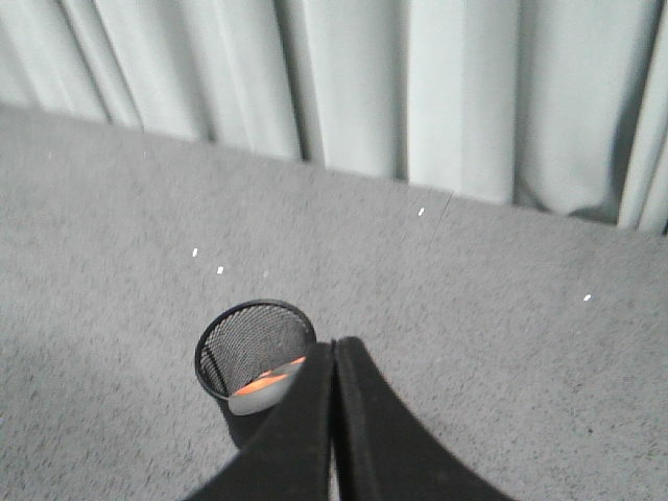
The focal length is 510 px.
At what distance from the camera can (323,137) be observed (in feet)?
2.207

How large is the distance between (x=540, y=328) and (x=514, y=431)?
0.109 meters

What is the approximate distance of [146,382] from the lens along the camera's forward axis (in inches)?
18.44

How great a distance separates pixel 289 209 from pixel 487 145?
0.245 metres

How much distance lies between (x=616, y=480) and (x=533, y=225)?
0.275 meters

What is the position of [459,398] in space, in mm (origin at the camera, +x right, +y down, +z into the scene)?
(103, 134, 433)

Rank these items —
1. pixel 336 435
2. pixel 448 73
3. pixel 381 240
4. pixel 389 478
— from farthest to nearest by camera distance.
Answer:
pixel 381 240 → pixel 448 73 → pixel 336 435 → pixel 389 478

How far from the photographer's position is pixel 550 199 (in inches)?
24.72

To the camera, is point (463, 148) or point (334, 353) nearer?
point (334, 353)

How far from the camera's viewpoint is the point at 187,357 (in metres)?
0.484

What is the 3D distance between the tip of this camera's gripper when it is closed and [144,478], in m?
0.361

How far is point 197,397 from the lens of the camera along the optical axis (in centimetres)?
45.3

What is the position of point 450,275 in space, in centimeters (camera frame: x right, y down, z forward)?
(11.7, 3.7, 53.3)

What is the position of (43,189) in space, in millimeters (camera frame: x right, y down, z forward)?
(-402, -68, 703)

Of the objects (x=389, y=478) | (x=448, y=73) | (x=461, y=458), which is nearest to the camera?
(x=389, y=478)

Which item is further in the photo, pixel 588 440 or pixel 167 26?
pixel 167 26

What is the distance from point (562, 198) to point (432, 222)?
0.166 meters

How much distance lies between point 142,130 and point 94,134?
0.247ft

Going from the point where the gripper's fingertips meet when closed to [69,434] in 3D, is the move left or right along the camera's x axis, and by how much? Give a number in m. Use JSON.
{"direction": "left", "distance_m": 0.228}

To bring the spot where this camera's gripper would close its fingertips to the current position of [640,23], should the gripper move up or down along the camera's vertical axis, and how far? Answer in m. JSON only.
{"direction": "up", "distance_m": 0.225}

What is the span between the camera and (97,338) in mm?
509

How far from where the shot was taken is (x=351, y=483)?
2.96 inches

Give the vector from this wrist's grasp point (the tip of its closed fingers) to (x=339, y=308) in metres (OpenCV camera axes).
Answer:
(0.001, 0.037, 0.396)

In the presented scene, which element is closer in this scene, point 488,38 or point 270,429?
point 270,429

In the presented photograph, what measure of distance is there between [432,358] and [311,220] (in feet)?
0.756

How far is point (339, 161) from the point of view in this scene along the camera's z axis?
2.269 ft

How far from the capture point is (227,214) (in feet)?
2.081
